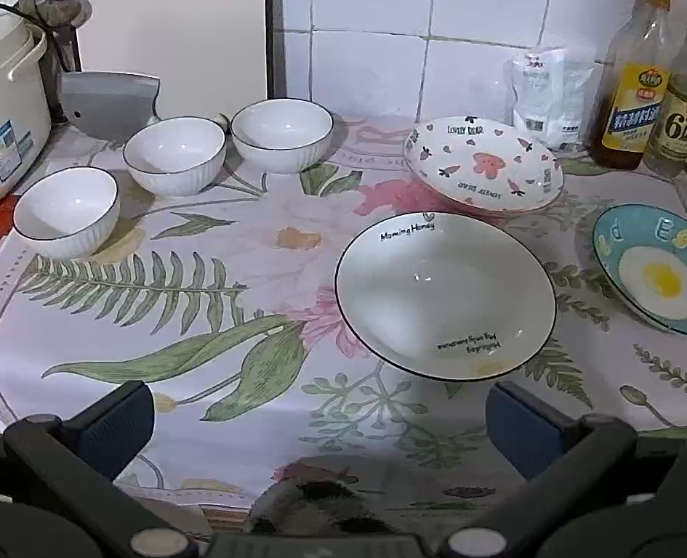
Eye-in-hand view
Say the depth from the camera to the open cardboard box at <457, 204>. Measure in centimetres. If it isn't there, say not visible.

not visible

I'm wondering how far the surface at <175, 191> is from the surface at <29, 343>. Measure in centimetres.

Approximately 22.5cm.

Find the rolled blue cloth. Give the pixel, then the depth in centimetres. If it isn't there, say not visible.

not visible

